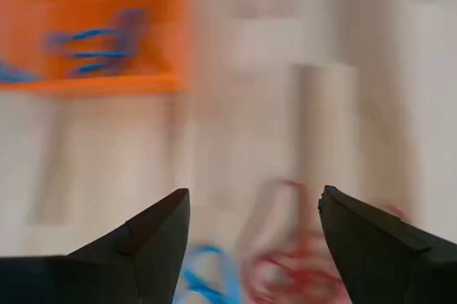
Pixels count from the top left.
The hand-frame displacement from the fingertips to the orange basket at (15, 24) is 18.3 cm left, 7.5 cm up and 14.3 cm forward.
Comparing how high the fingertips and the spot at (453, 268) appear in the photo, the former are higher.
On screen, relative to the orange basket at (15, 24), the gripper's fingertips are lower.
